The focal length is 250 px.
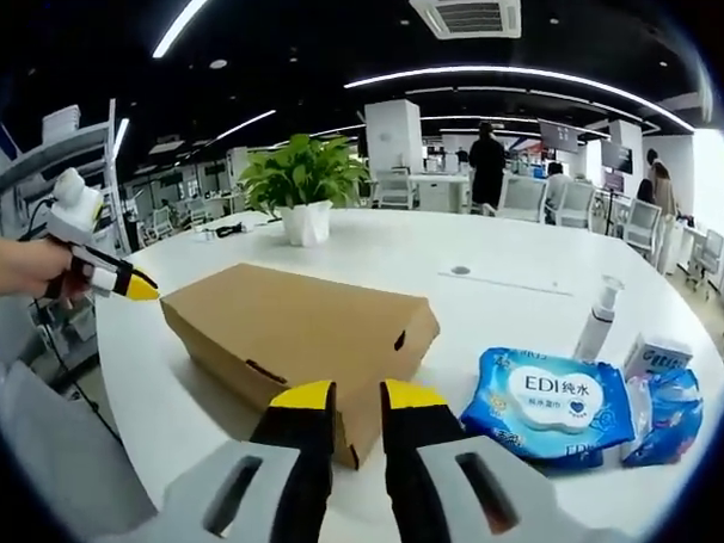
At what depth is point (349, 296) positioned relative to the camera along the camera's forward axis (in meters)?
0.24

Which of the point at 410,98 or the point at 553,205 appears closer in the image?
the point at 553,205

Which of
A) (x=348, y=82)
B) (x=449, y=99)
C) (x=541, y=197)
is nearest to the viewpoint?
(x=541, y=197)

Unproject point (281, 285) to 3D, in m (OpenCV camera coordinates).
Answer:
(-0.090, 0.016, 0.270)

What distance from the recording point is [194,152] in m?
5.03

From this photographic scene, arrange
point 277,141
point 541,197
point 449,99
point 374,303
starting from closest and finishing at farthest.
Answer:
point 374,303, point 541,197, point 449,99, point 277,141

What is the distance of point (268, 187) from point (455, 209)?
306.6 cm

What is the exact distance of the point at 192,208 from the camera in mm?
4828

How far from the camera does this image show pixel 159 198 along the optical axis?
15.495 feet

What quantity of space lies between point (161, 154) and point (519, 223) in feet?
24.16

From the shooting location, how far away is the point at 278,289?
0.858ft

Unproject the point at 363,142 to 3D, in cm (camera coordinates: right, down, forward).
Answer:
(5.3, -307.2, 544.2)

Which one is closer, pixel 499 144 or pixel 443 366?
pixel 443 366

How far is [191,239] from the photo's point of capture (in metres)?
1.10

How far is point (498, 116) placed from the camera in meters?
4.52

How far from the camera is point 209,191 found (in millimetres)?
5499

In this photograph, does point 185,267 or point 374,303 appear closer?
point 374,303

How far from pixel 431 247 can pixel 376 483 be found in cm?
57.2

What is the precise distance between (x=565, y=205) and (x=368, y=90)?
4.24 metres

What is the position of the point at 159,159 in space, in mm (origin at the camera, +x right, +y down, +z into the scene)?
(-5229, -2917, 4442)

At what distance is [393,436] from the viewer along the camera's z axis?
7.0cm

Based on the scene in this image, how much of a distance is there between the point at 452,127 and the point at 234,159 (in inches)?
215.65

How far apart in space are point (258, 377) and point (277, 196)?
595mm
